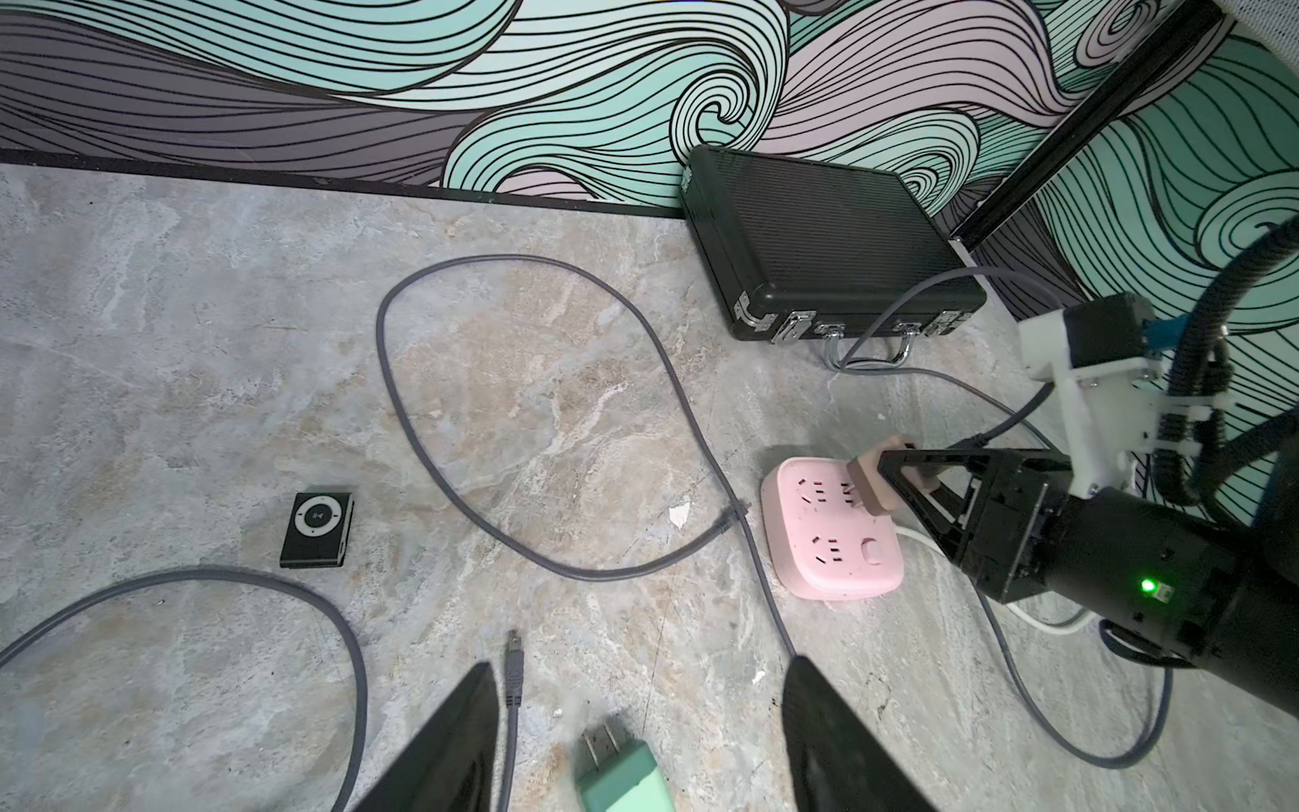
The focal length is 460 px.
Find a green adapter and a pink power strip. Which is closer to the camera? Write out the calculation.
Green adapter: pixel (621, 773), depth ≈ 23.6 cm
Pink power strip: pixel (835, 556), depth ≈ 32.6 cm
Compare the depths: 23.6 < 32.6
Closer: green adapter
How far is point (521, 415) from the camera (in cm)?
34.5
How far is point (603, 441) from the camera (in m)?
0.35
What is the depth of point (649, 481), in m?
0.35
